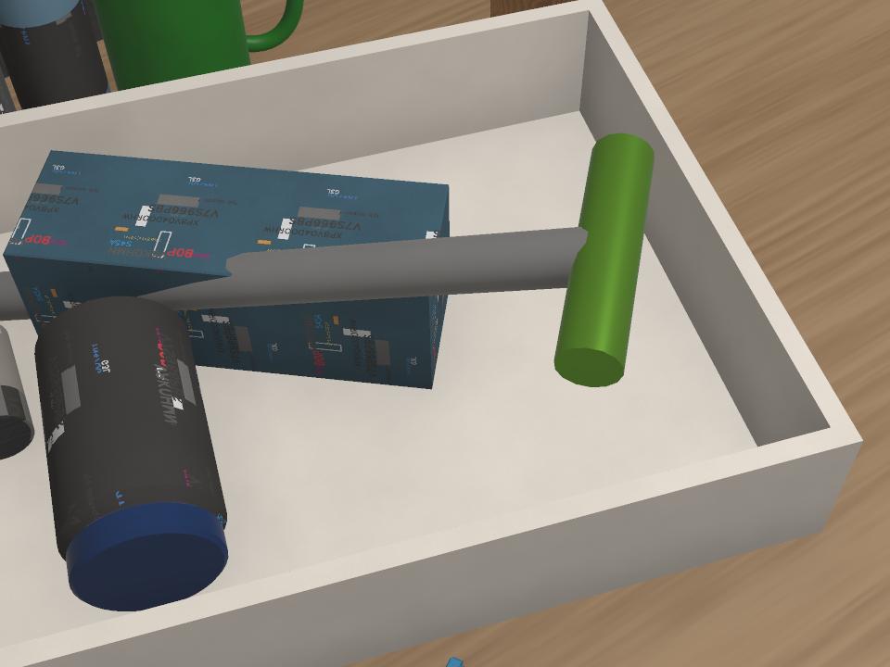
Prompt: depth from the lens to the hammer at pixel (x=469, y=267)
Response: It's about 521 mm away.

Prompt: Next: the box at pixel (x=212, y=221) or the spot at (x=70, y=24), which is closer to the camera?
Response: The box at pixel (x=212, y=221) sits closer.

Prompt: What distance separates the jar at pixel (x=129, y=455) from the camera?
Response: The depth is 512 mm.

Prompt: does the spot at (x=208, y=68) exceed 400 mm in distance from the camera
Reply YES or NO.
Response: YES

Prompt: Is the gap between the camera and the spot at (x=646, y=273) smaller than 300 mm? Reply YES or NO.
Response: NO

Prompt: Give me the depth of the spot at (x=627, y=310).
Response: Approximately 486 mm.

